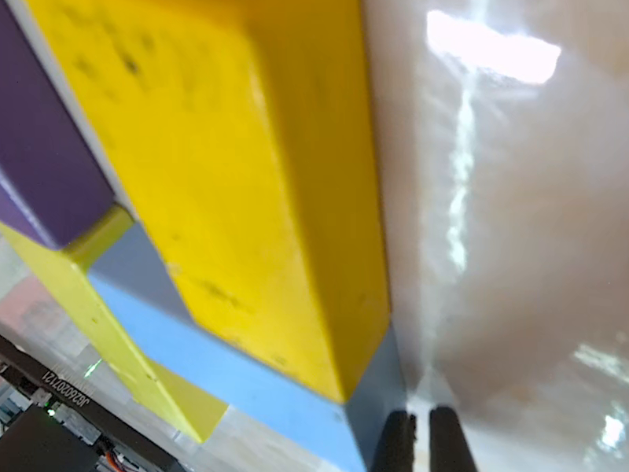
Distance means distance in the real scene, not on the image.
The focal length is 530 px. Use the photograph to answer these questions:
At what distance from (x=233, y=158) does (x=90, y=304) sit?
0.09 metres

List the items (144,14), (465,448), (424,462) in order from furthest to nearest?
(424,462) > (465,448) > (144,14)

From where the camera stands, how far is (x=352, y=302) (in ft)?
0.24

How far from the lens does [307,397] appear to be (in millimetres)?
86

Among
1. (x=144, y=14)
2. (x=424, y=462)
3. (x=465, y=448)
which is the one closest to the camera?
(x=144, y=14)

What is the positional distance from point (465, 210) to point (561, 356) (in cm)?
2.6

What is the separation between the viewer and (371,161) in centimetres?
6.1

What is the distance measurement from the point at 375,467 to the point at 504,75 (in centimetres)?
6.2

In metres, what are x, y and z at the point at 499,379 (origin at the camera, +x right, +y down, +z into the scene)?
(0.030, 0.021, 0.085)

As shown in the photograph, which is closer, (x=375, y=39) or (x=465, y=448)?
(x=375, y=39)

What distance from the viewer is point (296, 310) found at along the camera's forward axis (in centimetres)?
6.8

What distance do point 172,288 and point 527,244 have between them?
2.55 inches

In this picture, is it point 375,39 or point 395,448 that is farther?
point 395,448

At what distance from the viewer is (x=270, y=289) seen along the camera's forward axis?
0.07 m

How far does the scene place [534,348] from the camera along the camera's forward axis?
7.4 cm

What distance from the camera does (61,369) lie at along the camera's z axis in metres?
0.40

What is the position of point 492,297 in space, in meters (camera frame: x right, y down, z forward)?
(0.025, 0.008, 0.072)

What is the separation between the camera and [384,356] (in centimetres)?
9.0

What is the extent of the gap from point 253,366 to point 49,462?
386mm

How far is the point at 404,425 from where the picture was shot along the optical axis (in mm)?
93

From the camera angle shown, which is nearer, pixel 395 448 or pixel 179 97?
pixel 179 97

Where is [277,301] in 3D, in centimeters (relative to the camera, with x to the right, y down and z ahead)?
(-0.4, 0.7, 7.0)
